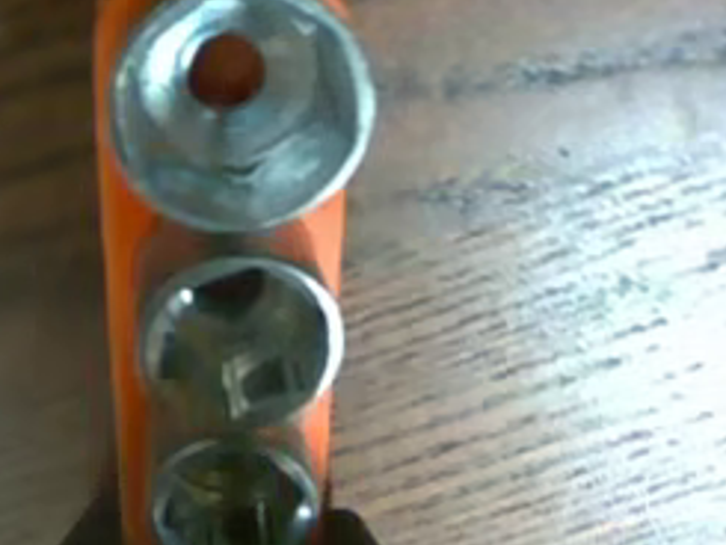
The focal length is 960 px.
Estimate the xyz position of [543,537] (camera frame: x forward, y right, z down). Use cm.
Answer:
(10.8, 1.9, 2.8)

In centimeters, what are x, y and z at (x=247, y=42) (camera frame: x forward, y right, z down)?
(6.8, -0.8, -1.6)

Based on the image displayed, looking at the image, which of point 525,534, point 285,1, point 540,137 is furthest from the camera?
point 525,534

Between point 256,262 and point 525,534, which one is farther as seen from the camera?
point 525,534

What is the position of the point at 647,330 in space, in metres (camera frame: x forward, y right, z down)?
(0.098, 0.027, 0.005)

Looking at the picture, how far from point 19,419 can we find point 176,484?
0.071ft

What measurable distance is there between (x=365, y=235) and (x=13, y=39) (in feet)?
0.115

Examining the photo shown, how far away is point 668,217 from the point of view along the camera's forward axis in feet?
0.305

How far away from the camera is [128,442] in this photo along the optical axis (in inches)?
3.22

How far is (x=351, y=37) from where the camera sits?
0.217 feet

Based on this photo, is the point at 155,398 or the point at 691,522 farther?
the point at 691,522

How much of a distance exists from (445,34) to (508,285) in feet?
0.082

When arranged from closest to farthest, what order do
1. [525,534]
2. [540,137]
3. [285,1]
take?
[285,1] → [540,137] → [525,534]

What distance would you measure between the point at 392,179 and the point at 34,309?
1.35 inches

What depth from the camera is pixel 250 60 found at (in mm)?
69

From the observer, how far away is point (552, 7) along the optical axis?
0.268 ft

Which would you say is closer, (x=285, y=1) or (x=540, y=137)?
(x=285, y=1)

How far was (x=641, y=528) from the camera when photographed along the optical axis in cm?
11.0

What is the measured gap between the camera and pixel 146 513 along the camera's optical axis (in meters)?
0.080

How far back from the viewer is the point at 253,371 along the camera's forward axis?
0.248 ft

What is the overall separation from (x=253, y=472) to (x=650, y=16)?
5.0cm

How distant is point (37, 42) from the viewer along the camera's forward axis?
0.074 meters
